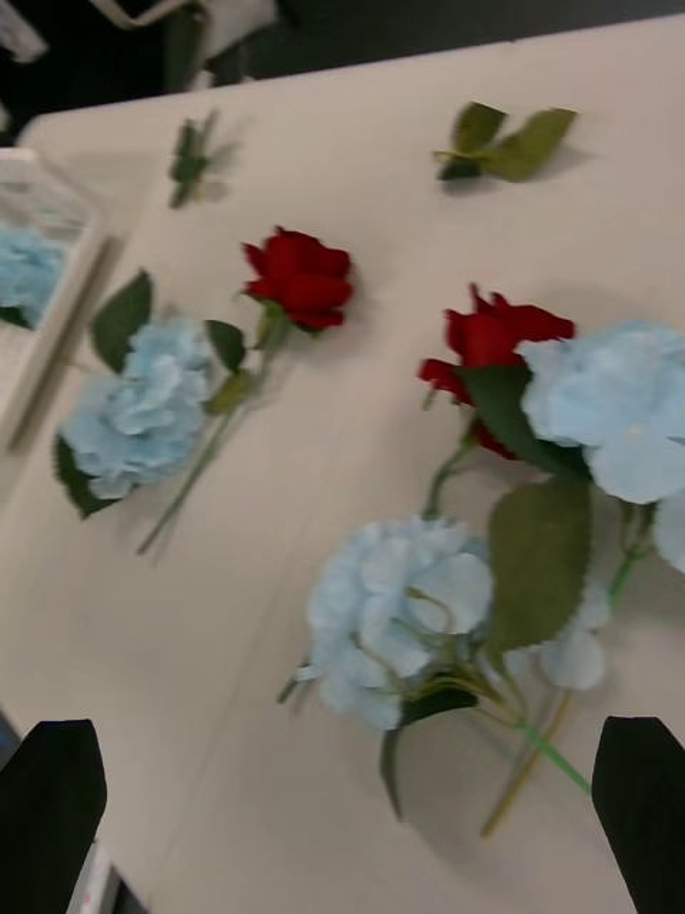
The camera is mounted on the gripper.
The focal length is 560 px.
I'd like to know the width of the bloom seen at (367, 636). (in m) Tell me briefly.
A gripper closing on the bloom seen at (367, 636) needs an opening of about 0.064 metres.

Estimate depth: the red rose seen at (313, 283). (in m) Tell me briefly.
The red rose seen at (313, 283) is at a depth of 0.413 metres.

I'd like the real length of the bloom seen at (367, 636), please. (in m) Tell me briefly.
Lengthwise, the bloom seen at (367, 636) comes in at around 0.112 metres.

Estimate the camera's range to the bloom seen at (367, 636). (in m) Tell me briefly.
Relative to the camera, the bloom seen at (367, 636) sits at a depth of 0.253 metres.

